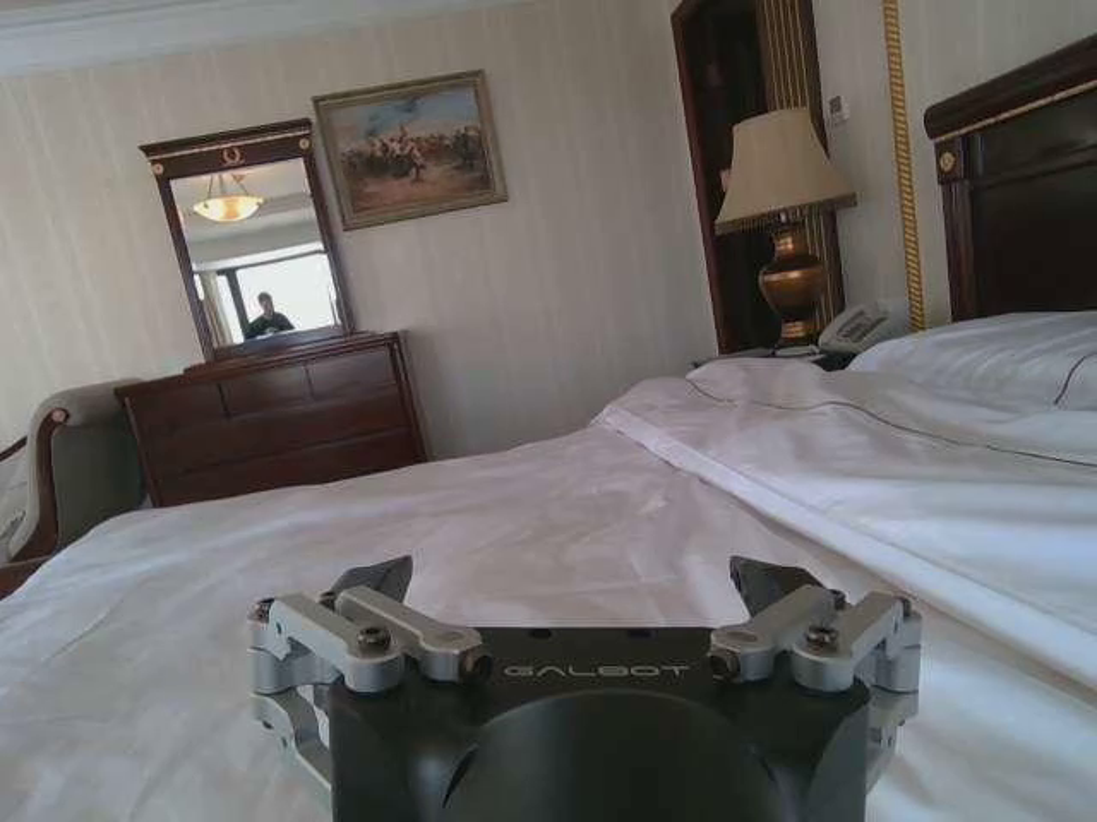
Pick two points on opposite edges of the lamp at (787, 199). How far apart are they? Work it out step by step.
True size ≈ 57.9 cm
Edge pixels: (768, 302), (804, 111)
Size in pixels = √((804 − 768)² + (302 − 111)²) = 194 px
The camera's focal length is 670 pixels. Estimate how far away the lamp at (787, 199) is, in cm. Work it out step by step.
Depth = focal length × true size ÷ size in pixels = 670 × 57.9 ÷ 194 = 200.0 cm
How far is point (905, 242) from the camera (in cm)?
188.2
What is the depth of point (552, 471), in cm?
114.9
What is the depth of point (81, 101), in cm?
291.6
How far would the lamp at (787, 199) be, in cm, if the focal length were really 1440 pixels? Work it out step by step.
Depth = focal length × true size ÷ size in pixels = 1440 × 57.9 ÷ 194 = 429.8 cm
